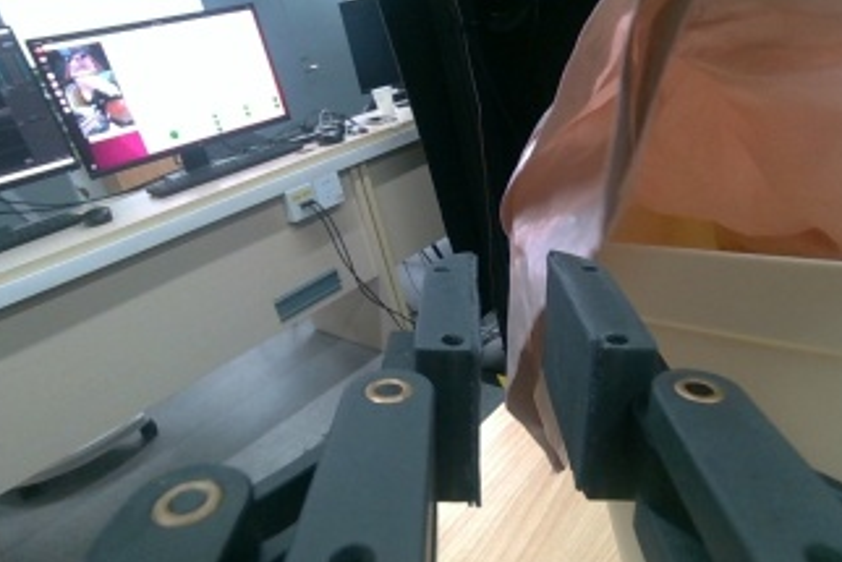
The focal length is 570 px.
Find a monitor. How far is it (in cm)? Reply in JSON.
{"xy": [160, 84], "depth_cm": 155.1}
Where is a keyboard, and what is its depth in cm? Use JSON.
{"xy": [181, 181], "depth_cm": 151.5}
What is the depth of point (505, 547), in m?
0.424
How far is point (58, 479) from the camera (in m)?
1.676
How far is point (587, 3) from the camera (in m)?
1.309
